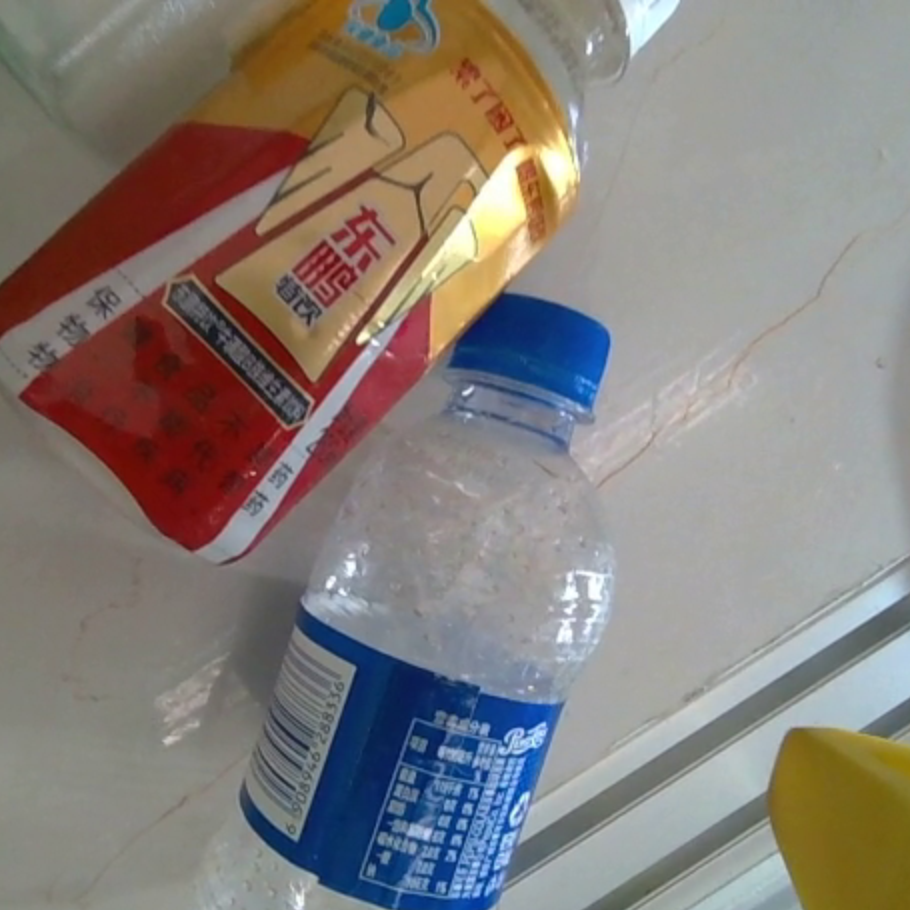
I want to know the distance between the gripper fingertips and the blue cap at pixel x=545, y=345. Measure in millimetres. 87 mm.
